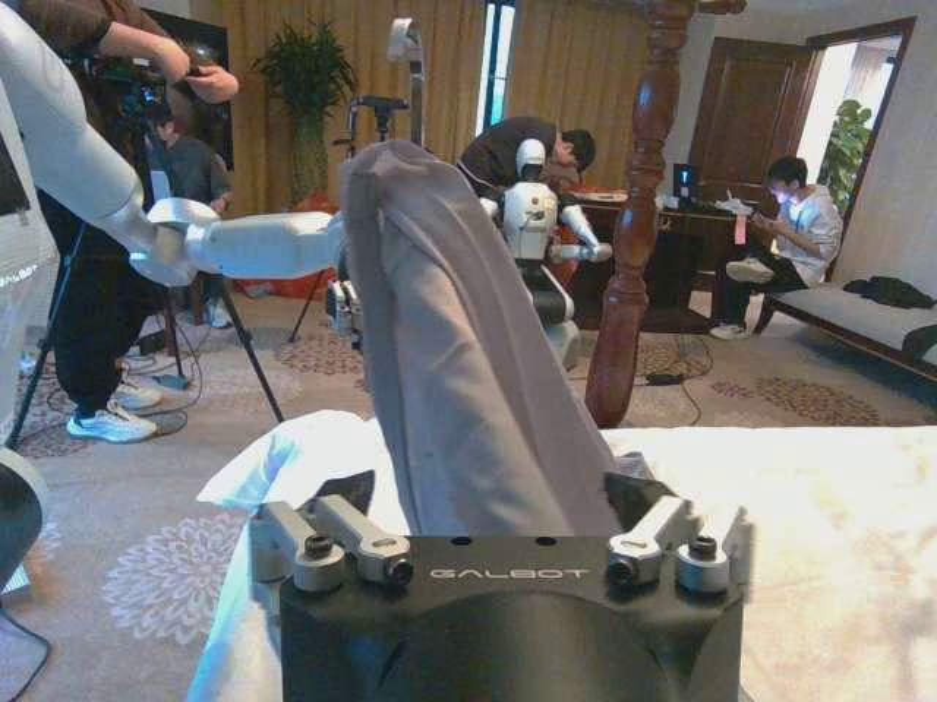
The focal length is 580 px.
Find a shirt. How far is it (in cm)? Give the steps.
Location: (814, 218)
Opposite edges: (809, 196), (809, 285)
Apparent size = 285 - 196 = 89 px
Actual size ~ 56.7 cm
Distance = focal length * actual size / apparent size = 580 * 56.7 / 89 = 369.5 cm
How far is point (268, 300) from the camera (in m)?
3.690
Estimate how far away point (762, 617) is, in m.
0.651
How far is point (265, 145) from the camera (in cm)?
457.0
